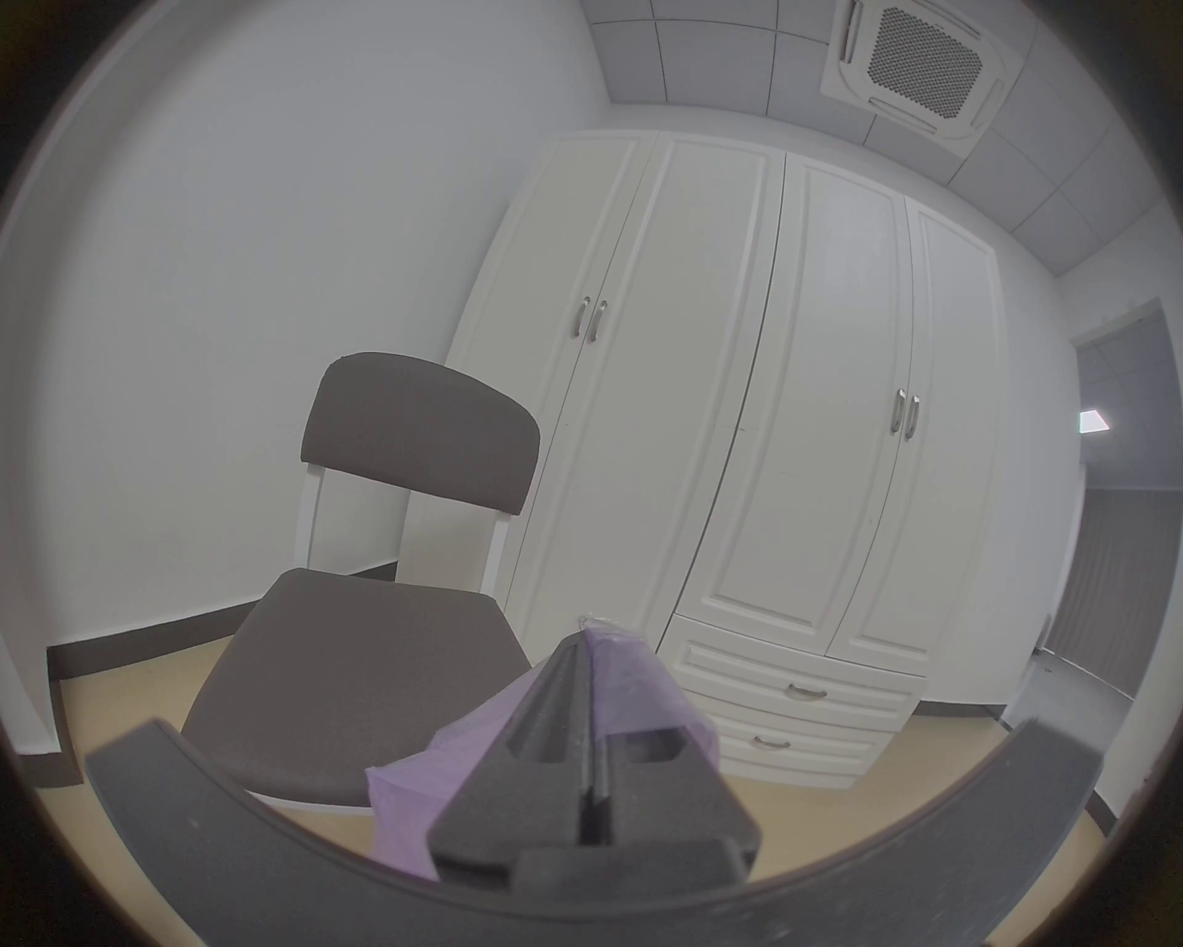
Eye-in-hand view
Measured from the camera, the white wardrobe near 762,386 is 0.64 metres away.
